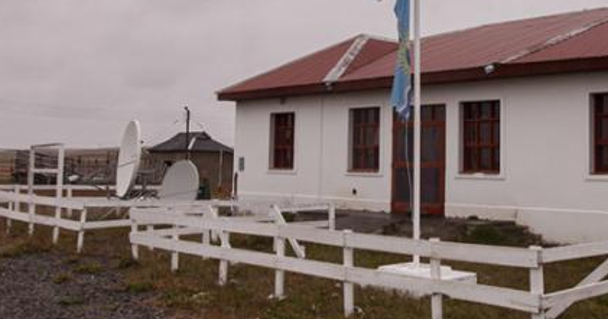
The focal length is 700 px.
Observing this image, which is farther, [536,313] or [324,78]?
[324,78]

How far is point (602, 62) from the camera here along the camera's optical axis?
1140 centimetres

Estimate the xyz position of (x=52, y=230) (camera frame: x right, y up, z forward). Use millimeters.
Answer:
(-5325, -1529, 16049)

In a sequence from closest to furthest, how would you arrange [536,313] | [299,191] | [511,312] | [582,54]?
[536,313] → [511,312] → [582,54] → [299,191]

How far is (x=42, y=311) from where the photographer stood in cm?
794

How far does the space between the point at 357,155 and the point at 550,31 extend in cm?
519

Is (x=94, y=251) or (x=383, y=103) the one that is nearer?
(x=94, y=251)

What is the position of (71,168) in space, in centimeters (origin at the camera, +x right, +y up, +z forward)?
(-940, -37, 3056)

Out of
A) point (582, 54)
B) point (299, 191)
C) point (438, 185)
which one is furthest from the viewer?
point (299, 191)

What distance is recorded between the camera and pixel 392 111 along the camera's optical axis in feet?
49.4

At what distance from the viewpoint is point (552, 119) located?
1240 centimetres

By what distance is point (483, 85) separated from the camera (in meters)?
13.6

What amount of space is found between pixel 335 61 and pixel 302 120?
7.00 feet

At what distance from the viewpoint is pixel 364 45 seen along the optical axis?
19043 millimetres

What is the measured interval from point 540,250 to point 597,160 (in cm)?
715

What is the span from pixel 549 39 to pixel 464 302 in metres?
7.78

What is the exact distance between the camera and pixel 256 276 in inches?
399

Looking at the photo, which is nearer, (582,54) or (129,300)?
(129,300)

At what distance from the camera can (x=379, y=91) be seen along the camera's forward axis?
1543 cm

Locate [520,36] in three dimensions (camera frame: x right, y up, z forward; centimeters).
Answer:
(495, 282, 1556)

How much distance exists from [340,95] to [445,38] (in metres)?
4.02

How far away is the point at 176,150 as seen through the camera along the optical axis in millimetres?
34572

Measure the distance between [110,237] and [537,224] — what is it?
8574mm
